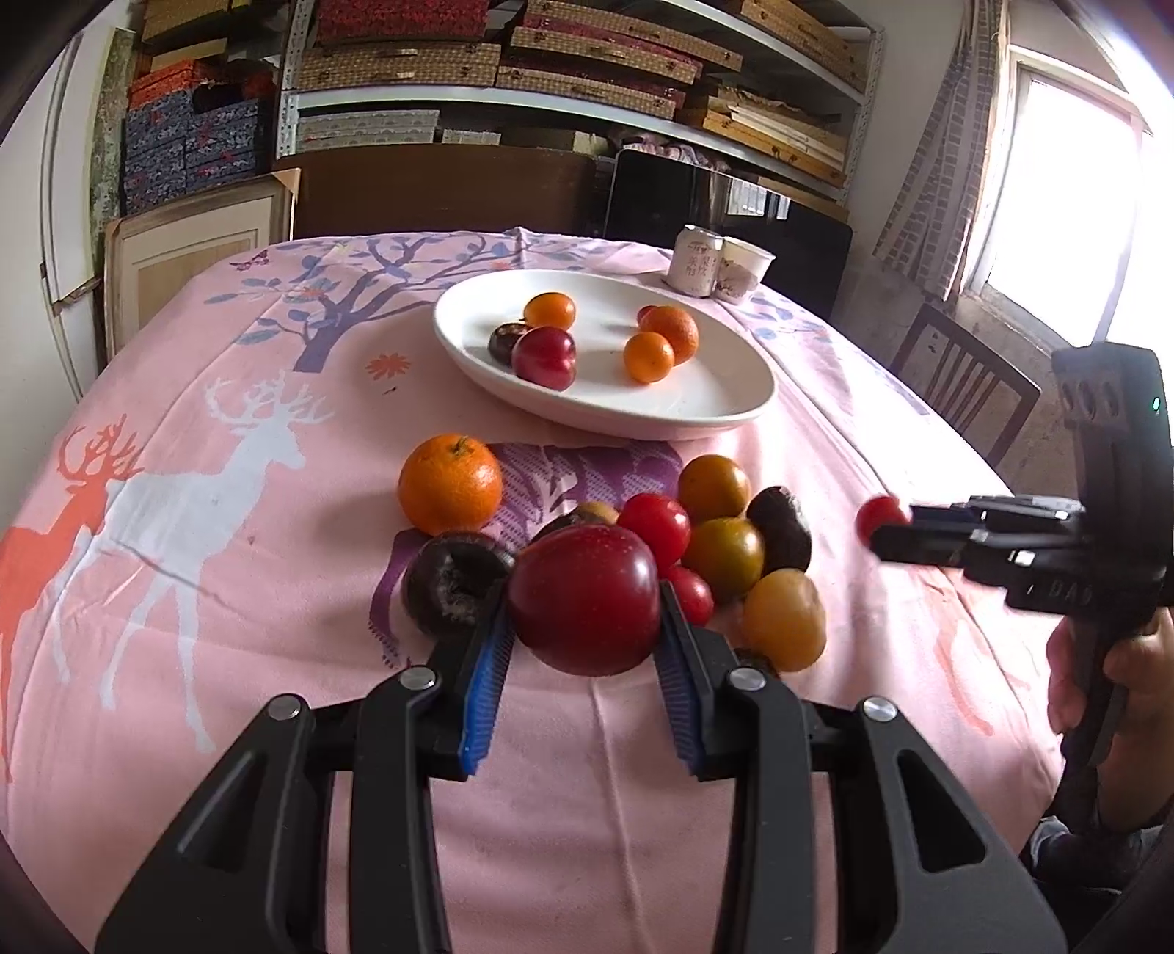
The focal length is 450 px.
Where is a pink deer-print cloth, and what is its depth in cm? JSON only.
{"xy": [221, 514], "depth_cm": 16.7}
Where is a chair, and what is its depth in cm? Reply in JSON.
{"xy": [962, 382], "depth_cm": 71.4}
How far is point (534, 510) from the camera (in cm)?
21.7
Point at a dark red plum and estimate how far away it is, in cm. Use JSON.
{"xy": [585, 599], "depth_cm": 9.5}
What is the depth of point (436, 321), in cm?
26.5
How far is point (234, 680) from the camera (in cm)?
11.7
